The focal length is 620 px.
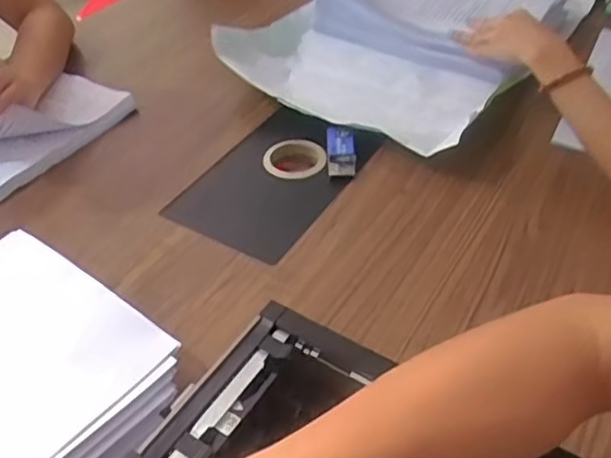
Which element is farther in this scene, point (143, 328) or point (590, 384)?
point (143, 328)

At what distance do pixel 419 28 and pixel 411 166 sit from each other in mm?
321

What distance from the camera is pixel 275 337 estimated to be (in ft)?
1.344

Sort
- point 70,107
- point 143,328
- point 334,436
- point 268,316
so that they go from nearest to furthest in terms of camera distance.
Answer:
point 334,436
point 268,316
point 143,328
point 70,107

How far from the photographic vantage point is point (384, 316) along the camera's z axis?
0.538 meters

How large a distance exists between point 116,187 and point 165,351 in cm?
28.1

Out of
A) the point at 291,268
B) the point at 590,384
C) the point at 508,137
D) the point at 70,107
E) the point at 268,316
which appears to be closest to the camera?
the point at 590,384

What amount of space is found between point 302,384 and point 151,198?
32.3 cm

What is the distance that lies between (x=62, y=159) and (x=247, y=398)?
0.468 metres

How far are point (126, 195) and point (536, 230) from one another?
0.434 meters

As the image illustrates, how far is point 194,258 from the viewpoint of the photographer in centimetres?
59.0

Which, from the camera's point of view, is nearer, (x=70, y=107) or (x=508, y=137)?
(x=508, y=137)

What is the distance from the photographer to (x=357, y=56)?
0.952 m

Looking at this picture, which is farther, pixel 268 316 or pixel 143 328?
pixel 143 328

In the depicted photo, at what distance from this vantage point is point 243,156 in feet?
2.323

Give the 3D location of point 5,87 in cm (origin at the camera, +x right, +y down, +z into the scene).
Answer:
(-33.3, -15.7, 68.3)

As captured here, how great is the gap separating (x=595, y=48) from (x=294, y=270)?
0.517m

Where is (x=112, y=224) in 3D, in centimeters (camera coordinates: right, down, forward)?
(-20.0, -0.4, 63.9)

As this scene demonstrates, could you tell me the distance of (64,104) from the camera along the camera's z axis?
0.803 m

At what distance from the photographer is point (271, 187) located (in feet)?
2.317

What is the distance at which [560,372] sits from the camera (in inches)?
12.31

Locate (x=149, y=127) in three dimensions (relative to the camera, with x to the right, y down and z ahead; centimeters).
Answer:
(-20.3, -13.3, 80.2)

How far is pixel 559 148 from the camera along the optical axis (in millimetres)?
721
